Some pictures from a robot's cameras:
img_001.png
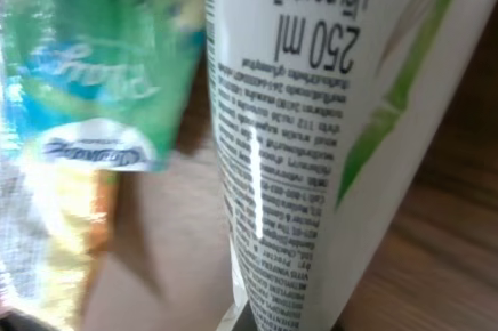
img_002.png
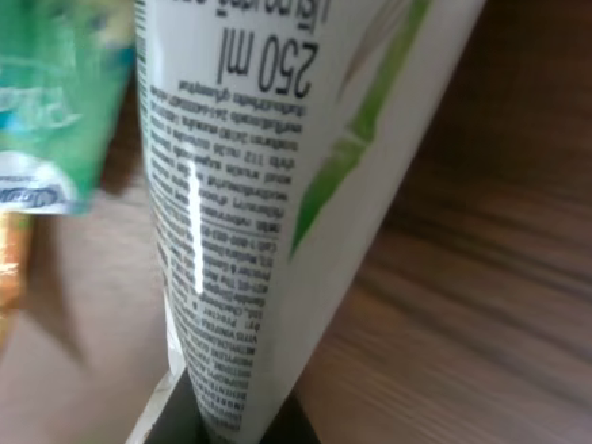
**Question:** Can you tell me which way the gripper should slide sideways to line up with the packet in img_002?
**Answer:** left

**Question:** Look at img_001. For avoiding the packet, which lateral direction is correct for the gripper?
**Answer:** right

